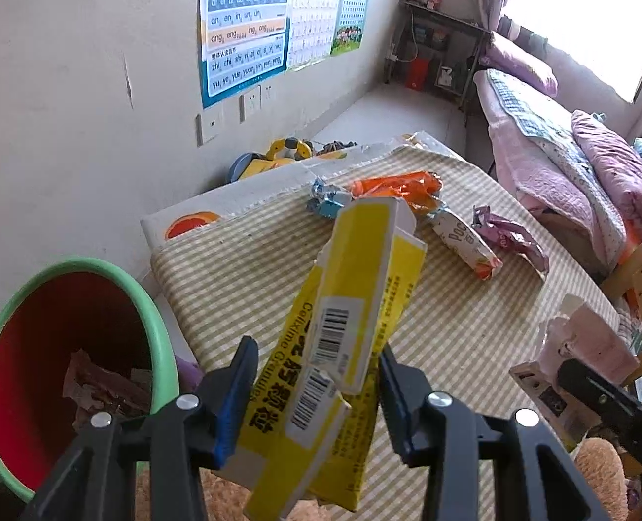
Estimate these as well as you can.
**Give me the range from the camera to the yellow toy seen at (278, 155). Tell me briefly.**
88.7 cm from the camera.

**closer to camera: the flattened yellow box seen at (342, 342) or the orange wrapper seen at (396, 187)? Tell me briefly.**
The flattened yellow box.

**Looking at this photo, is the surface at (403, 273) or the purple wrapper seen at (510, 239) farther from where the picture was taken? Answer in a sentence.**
The purple wrapper seen at (510, 239) is further.

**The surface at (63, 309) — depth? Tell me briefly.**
Around 25.1 cm.

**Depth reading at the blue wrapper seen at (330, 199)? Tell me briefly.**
30.8 cm.

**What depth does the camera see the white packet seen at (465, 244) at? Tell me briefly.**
Somewhere near 31.6 cm.

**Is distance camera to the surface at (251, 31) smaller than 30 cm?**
Nope.

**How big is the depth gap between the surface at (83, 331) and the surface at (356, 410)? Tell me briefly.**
19.6 cm.

